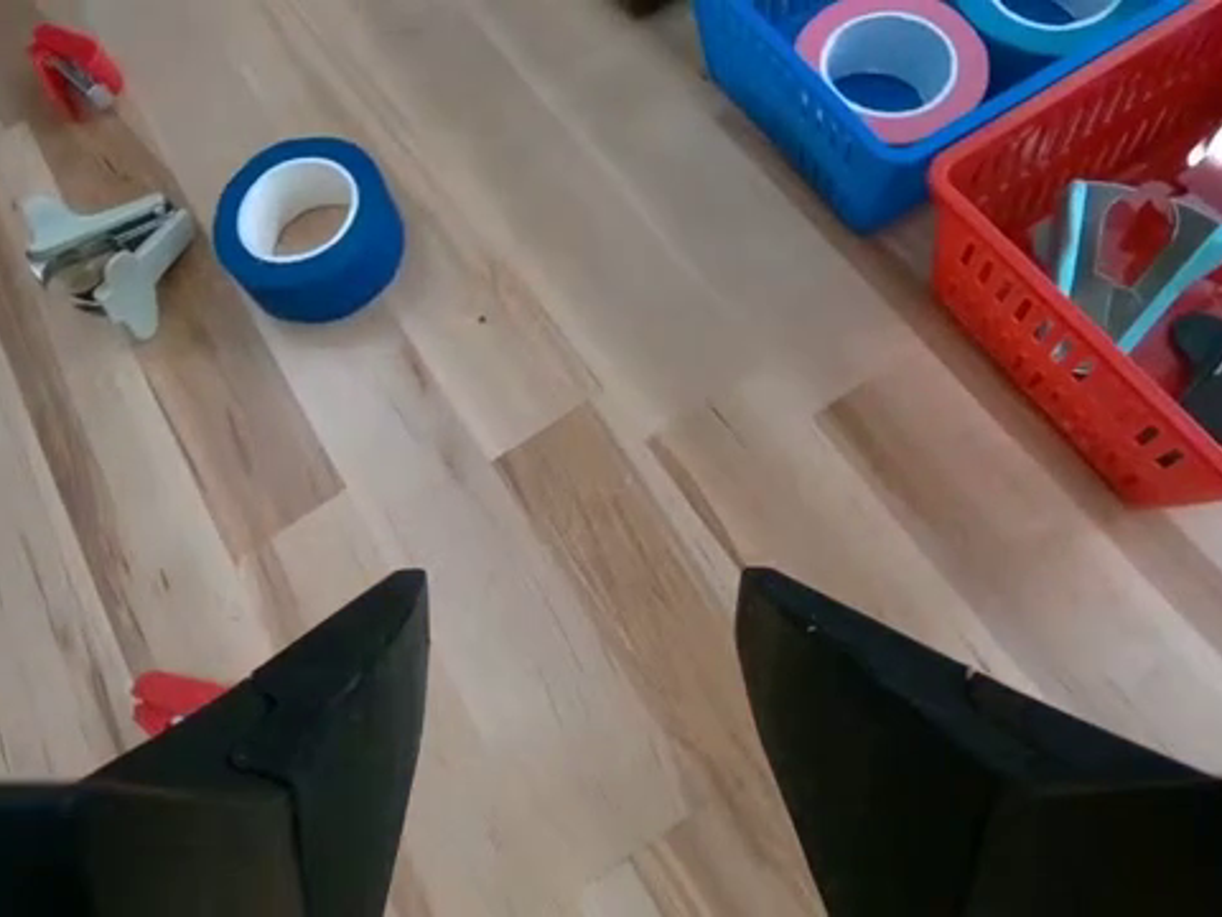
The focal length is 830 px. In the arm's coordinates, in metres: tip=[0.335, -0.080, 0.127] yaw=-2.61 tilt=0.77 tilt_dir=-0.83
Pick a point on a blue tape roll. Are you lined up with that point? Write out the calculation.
Blue tape roll: pixel (316, 284)
Going straight down, the gripper lands at: (649, 710)
Error right in the picture ~ -0.099 m
Error up in the picture ~ 0.134 m
Picture right, in the arm's axes = (cos(yaw), sin(yaw)) = (cos(-2.61), sin(-2.61)) = (-0.862, -0.507)
Picture up, in the arm's axes = (-sin(yaw), cos(yaw)) = (0.507, -0.862)
Move = error right * picture right + error up * picture up = -0.099 * (-0.862, -0.507) + 0.134 * (0.507, -0.862) = (0.153, -0.065) m
Goal = tip + move = (0.335, -0.080) + (0.153, -0.065) = (0.488, -0.145) m
Distance to move = sqrt(0.153**2 + (-0.065)**2) = 0.166 m
Lined up (within 0.02 m)? 0.166 >= 0.02, so no
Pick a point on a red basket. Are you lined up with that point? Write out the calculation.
Red basket: pixel (1116, 126)
Going straight down, the gripper lands at: (649, 710)
Error right in the picture ~ 0.147 m
Error up in the picture ~ 0.157 m
Picture right, in the arm's axes = (cos(yaw), sin(yaw)) = (cos(-2.61), sin(-2.61)) = (-0.862, -0.507)
Picture up, in the arm's axes = (-sin(yaw), cos(yaw)) = (0.507, -0.862)
Move = error right * picture right + error up * picture up = 0.147 * (-0.862, -0.507) + 0.157 * (0.507, -0.862) = (-0.047, -0.210) m
Goal = tip + move = (0.335, -0.080) + (-0.047, -0.210) = (0.288, -0.290) m
Distance to move = sqrt((-0.047)**2 + (-0.210)**2) = 0.215 m
Lined up (within 0.02 m)? 0.215 >= 0.02, so no
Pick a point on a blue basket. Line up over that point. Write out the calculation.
Blue basket: pixel (866, 174)
Going straight down, the gripper lands at: (649, 710)
Error right in the picture ~ 0.073 m
Error up in the picture ~ 0.142 m
Picture right, in the arm's axes = (cos(yaw), sin(yaw)) = (cos(-2.61), sin(-2.61)) = (-0.862, -0.507)
Picture up, in the arm's axes = (-sin(yaw), cos(yaw)) = (0.507, -0.862)
Move = error right * picture right + error up * picture up = 0.073 * (-0.862, -0.507) + 0.142 * (0.507, -0.862) = (0.009, -0.159) m
Goal = tip + move = (0.335, -0.080) + (0.009, -0.159) = (0.344, -0.239) m
Distance to move = sqrt(0.009**2 + (-0.159)**2) = 0.159 m
Already lined up (within 0.02 m)? 0.159 >= 0.02, so no
